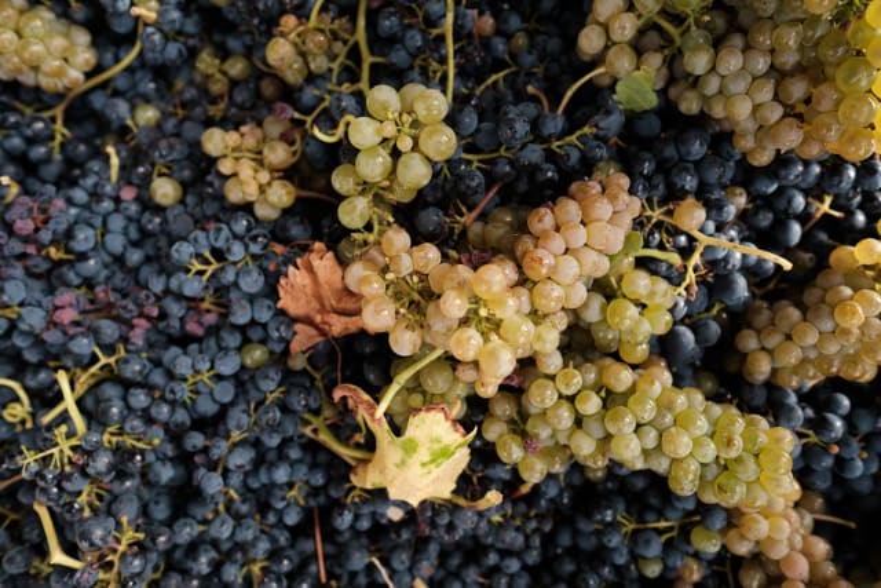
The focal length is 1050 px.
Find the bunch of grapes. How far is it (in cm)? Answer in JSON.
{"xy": [642, 431], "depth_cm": 44.0}
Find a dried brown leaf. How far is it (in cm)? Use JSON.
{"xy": [318, 299], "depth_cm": 47.0}
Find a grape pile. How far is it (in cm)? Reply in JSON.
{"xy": [393, 150], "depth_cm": 44.5}
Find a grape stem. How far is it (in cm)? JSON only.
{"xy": [92, 84], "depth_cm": 49.3}
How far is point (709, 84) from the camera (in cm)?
44.2
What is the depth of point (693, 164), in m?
0.460
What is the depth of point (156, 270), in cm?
48.0
